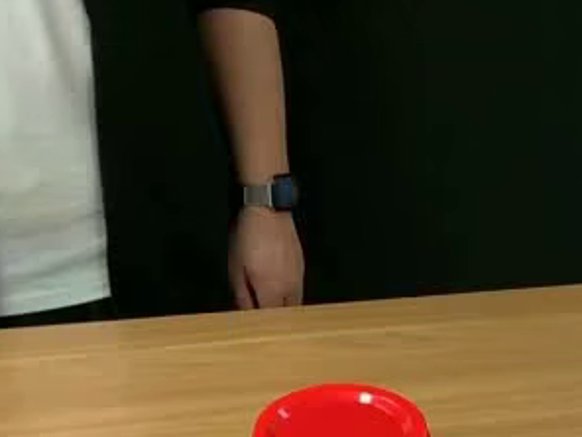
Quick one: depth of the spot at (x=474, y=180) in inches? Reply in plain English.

Its depth is about 32.3 in.

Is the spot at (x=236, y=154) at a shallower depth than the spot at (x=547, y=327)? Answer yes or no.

no

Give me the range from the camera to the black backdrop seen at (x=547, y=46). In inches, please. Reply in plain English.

31.1 in from the camera.

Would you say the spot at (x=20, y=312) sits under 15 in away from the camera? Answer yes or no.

no

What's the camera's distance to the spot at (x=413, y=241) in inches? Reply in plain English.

I'd estimate 32.8 in.

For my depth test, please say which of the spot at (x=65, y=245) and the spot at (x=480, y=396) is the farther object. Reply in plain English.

the spot at (x=65, y=245)

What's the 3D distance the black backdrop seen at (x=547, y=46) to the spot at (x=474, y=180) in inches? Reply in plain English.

~5.9 in

